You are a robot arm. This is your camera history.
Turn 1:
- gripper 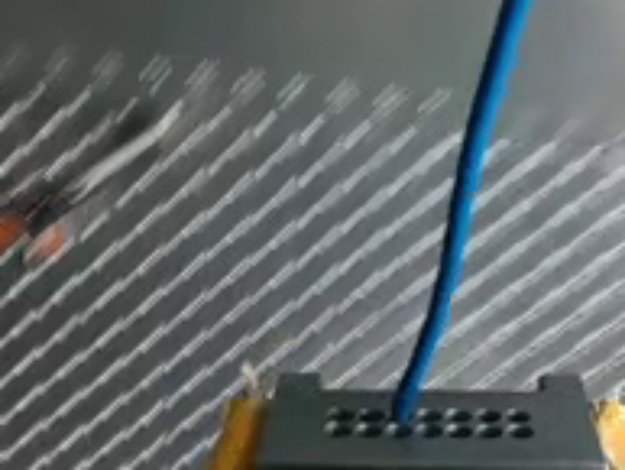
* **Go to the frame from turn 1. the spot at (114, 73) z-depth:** 43 cm
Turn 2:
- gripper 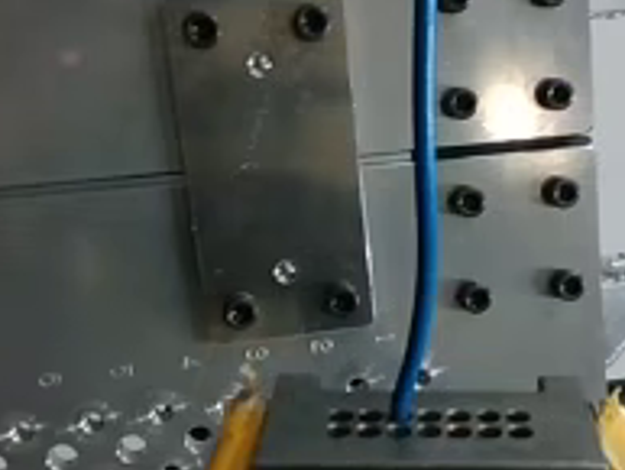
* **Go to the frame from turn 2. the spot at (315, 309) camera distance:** 29 cm
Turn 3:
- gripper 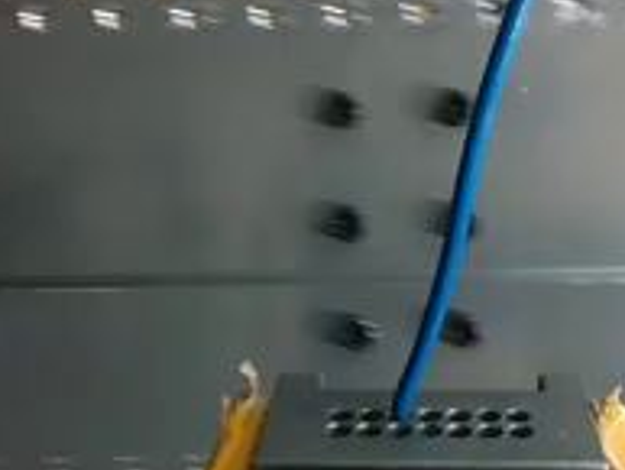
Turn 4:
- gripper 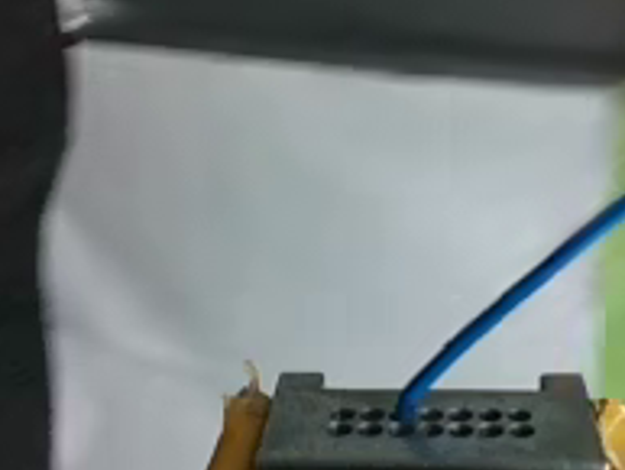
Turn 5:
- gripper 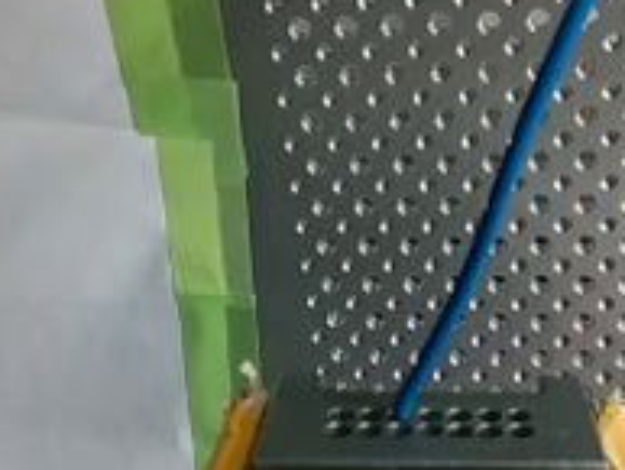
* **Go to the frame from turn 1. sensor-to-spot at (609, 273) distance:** 43 cm
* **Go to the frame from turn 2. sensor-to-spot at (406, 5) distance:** 29 cm
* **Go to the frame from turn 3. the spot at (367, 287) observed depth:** 27 cm
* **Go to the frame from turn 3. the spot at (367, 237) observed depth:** 27 cm
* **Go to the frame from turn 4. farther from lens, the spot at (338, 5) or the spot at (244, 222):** the spot at (244, 222)
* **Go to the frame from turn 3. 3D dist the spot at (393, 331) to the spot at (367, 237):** 3 cm
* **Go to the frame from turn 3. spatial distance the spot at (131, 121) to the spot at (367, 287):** 8 cm
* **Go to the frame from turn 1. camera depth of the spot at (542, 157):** 42 cm
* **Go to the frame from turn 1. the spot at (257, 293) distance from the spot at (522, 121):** 14 cm
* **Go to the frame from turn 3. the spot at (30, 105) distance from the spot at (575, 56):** 14 cm
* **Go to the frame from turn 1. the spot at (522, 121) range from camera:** 41 cm
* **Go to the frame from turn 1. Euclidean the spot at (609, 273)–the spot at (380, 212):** 11 cm
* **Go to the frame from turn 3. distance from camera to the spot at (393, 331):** 27 cm
